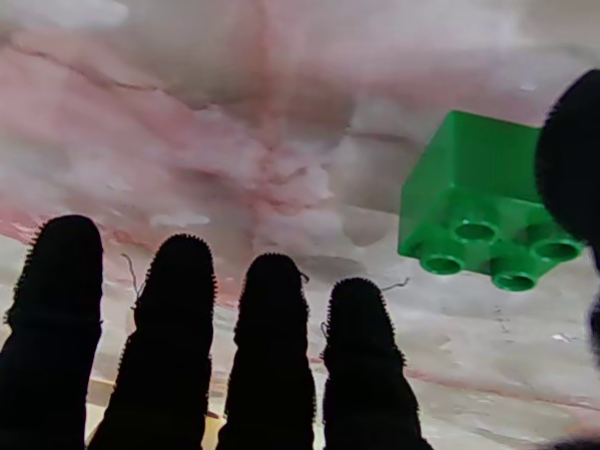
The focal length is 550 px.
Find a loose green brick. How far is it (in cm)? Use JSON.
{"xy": [480, 201], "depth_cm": 10.5}
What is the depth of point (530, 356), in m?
0.213
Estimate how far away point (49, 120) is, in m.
0.151
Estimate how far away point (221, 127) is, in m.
0.136
